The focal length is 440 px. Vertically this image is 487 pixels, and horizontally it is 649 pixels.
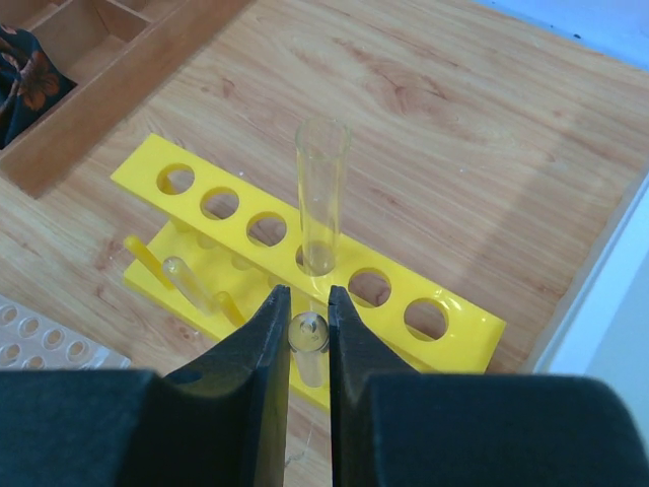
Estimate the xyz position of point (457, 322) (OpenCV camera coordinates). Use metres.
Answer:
(0.065, 0.038, 0.210)

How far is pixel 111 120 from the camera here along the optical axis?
378 mm

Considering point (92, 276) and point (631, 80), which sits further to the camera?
point (631, 80)

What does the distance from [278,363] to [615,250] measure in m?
0.147

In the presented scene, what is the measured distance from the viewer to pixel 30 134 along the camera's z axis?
0.320 meters

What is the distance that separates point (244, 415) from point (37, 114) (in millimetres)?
351

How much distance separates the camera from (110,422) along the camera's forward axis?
0.032 metres

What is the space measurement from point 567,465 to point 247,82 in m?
0.419

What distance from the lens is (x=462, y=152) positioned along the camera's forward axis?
367mm

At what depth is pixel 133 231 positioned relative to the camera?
338 millimetres

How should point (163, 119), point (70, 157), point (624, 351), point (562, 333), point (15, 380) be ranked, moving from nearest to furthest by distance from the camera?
point (15, 380) < point (562, 333) < point (624, 351) < point (70, 157) < point (163, 119)

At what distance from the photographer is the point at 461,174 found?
0.358 meters

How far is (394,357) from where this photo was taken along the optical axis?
0.286 feet

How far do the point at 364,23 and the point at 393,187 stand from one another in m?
0.196

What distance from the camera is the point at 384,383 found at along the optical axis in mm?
34

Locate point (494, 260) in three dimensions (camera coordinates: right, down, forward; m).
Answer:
(0.127, 0.012, 0.324)

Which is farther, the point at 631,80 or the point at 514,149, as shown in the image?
the point at 631,80
